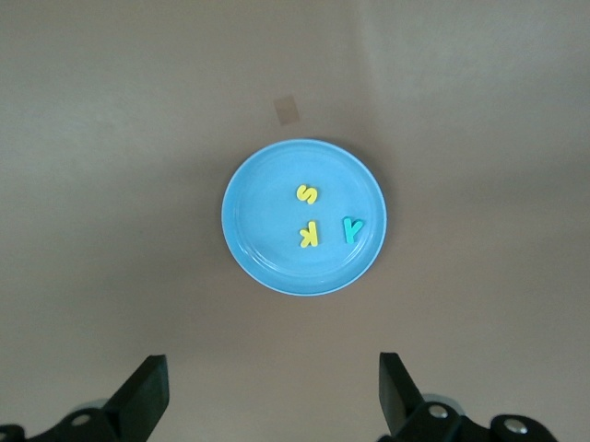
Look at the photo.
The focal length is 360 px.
Depth to the spot at pixel 572,300, please. (Unit: m) Roughly is fine. Digits only.
0.46

Depth to the spot at pixel 324,76, please. (Unit: m) Roughly is fine. Digits only.
0.40

Depth to the spot at pixel 442,222, please. (Unit: m) Roughly is fine. Digits only.
0.44

Depth to the spot at pixel 557,18, please. (Unit: m) Roughly is fine. Digits only.
0.36

